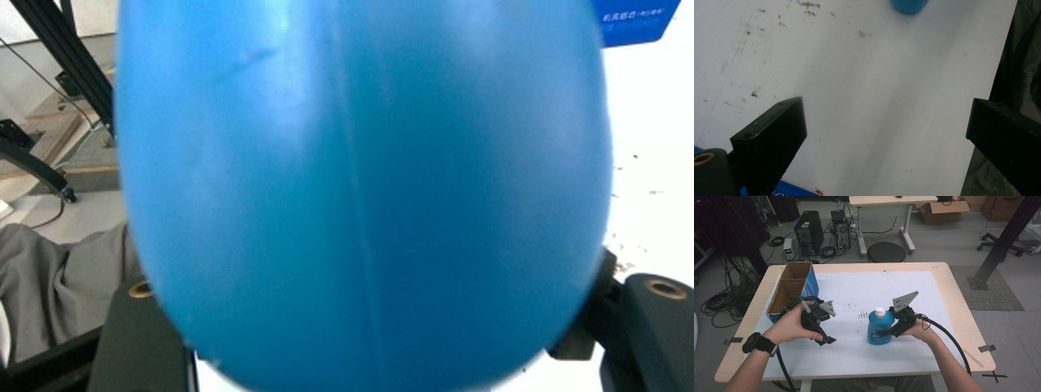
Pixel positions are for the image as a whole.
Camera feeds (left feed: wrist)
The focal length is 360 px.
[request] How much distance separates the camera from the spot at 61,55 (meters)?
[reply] 1.248m
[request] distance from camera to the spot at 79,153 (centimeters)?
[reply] 146.7cm
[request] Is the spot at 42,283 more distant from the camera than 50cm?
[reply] Nope
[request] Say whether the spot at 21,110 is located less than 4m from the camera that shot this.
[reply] Yep
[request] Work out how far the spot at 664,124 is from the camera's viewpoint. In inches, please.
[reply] 9.4in
